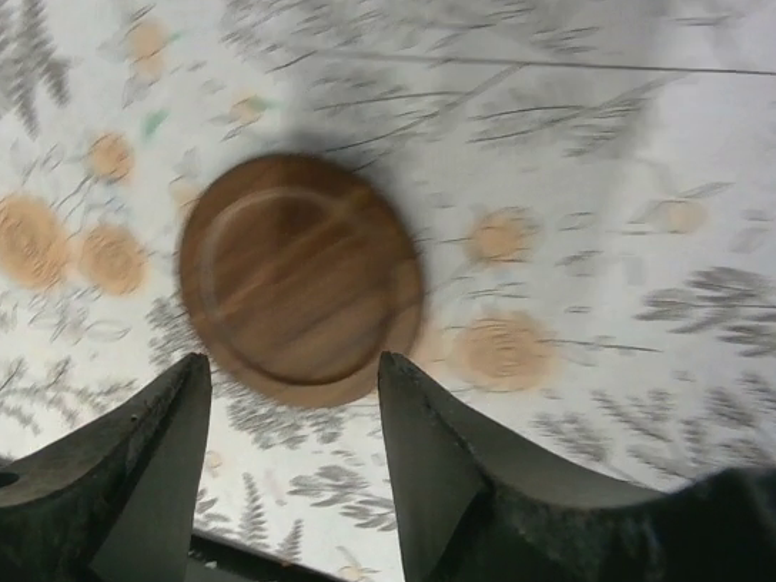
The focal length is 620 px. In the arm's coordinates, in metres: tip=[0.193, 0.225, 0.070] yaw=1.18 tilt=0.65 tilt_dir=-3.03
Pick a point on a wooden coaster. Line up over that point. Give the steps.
Wooden coaster: at (297, 258)
Going straight down, the gripper lands at: (359, 292)
Gap right in the picture ≈ -0.021 m
Gap up in the picture ≈ 0.010 m
Picture right, in the arm's axes = (cos(yaw), sin(yaw)) = (cos(1.18), sin(1.18)) = (0.381, 0.925)
Picture up, in the arm's axes = (-sin(yaw), cos(yaw)) = (-0.925, 0.381)
Move = gap right × picture right + gap up × picture up = -0.021 × (0.381, 0.925) + 0.010 × (-0.925, 0.381) = (-0.017, -0.016) m
New position = tip + move = (0.193, 0.225) + (-0.017, -0.016) = (0.176, 0.209) m
Length of the move = √((-0.017)² + (-0.016)²) = 0.023 m
Lined up already (within 0.02 m)? 0.023 ≥ 0.02, so no
